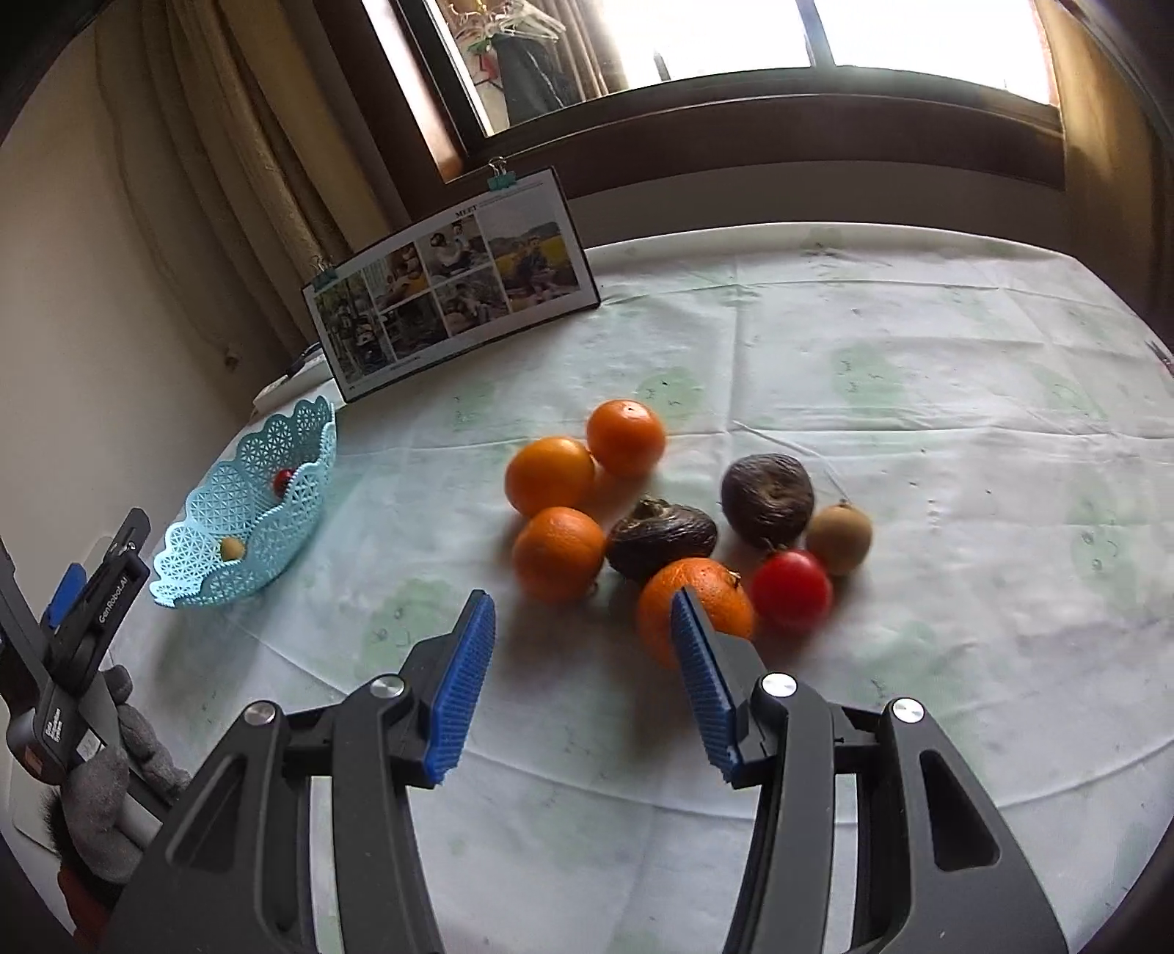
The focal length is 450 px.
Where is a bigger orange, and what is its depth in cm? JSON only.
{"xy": [552, 472], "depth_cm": 20.2}
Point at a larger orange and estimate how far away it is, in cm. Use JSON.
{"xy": [560, 544], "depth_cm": 16.6}
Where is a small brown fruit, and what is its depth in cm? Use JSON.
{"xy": [837, 531], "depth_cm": 14.0}
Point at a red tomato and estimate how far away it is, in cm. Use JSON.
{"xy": [789, 588], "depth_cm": 13.2}
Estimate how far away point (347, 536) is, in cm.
26.6
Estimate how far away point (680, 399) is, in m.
0.254
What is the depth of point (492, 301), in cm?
39.4
